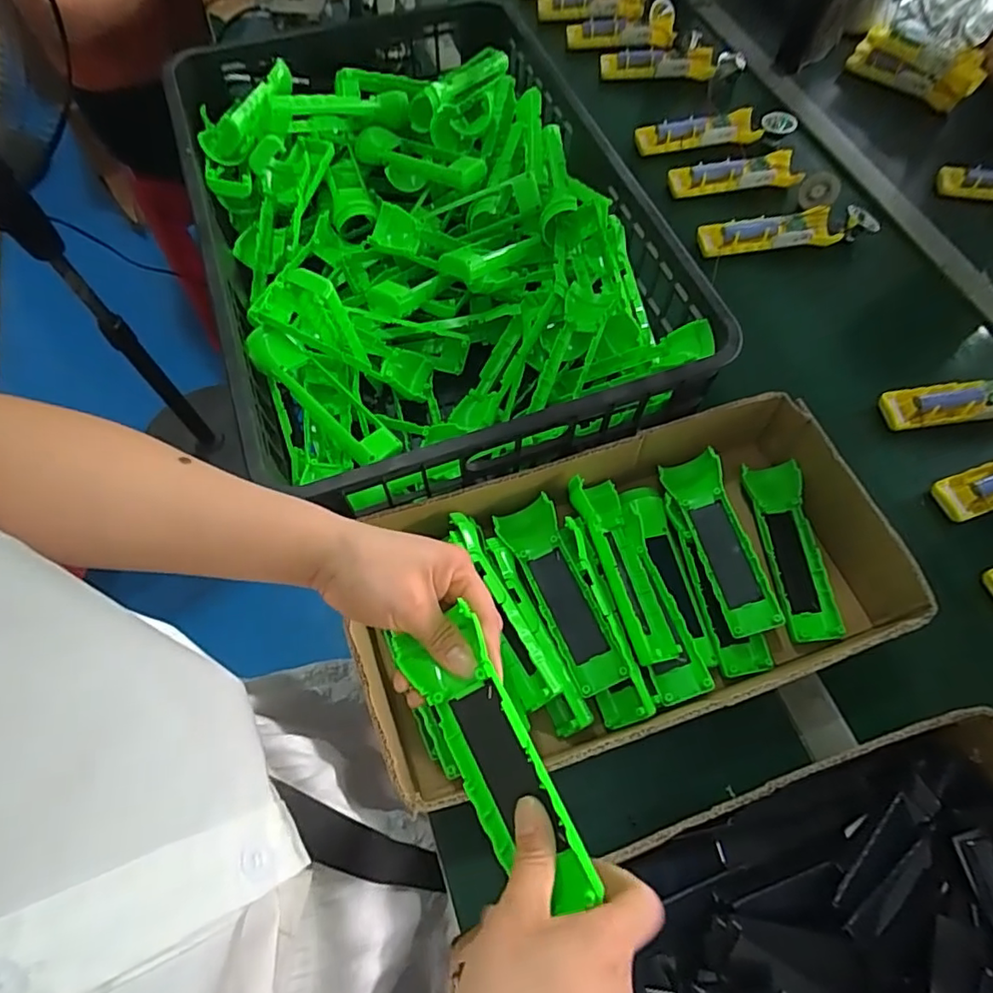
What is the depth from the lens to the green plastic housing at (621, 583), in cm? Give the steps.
Edges: (579, 479), (659, 664)
Real size parallel to the image plane ≈ 16.8 cm
Size in the image = sqrt((659 - 579)^2 + (664 - 479)^2) = 202 px
Focal length ≈ 580 px
Depth = focal length * real size / size in the image = 580 * 16.8 / 202 = 48.2 cm
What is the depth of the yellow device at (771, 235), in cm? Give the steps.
Edges: (702, 256), (844, 232)
Real size parallel to the image plane ≈ 17.9 cm
Size in the image = sqrt((844 - 702)^2 + (256 - 232)^2) = 144 px
Depth = focal length * real size / size in the image = 580 * 17.9 / 144 = 72.1 cm
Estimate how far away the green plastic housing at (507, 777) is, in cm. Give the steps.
Edges: (446, 611), (588, 911)
Real size parallel to the image plane ≈ 17.6 cm
Size in the image = sqrt((588 - 446)^2 + (911 - 611)^2) = 332 px
Depth = focal length * real size / size in the image = 580 * 17.6 / 332 = 30.7 cm
